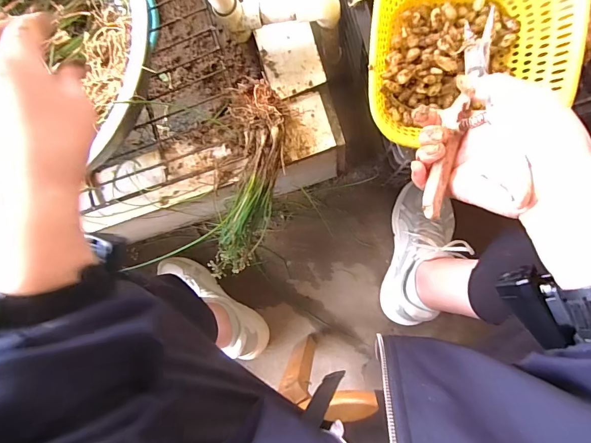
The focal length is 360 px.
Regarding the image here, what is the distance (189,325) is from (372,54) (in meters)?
0.36

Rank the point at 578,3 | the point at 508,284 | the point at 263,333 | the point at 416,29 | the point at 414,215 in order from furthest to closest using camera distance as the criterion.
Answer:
the point at 263,333 > the point at 414,215 > the point at 416,29 > the point at 578,3 > the point at 508,284

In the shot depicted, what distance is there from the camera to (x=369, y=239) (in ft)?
2.47

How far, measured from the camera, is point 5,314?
21.3 centimetres

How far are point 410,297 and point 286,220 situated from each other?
28.8 cm

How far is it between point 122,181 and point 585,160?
1.701 feet

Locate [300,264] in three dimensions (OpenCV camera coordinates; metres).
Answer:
(0.007, 0.089, 0.761)

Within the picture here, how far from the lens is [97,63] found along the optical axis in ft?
1.35

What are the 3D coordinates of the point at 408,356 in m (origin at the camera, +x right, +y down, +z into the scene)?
(0.086, 0.103, 0.286)

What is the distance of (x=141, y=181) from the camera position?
50.8cm

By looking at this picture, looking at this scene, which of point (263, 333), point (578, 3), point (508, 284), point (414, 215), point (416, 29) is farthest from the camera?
point (263, 333)

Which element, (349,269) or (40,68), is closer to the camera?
(40,68)

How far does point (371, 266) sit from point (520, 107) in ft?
1.63

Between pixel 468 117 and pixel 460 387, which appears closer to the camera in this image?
pixel 460 387

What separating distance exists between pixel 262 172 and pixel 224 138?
7.6cm

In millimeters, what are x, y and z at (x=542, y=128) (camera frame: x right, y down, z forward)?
(176, -66, 274)

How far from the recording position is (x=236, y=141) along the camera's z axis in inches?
19.40

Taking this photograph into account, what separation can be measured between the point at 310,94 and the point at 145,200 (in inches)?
10.81

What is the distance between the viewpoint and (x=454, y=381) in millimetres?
255

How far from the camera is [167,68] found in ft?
2.13

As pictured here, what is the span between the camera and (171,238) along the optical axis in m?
0.80

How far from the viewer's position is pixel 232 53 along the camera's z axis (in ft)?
2.09

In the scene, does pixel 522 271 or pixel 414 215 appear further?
pixel 414 215
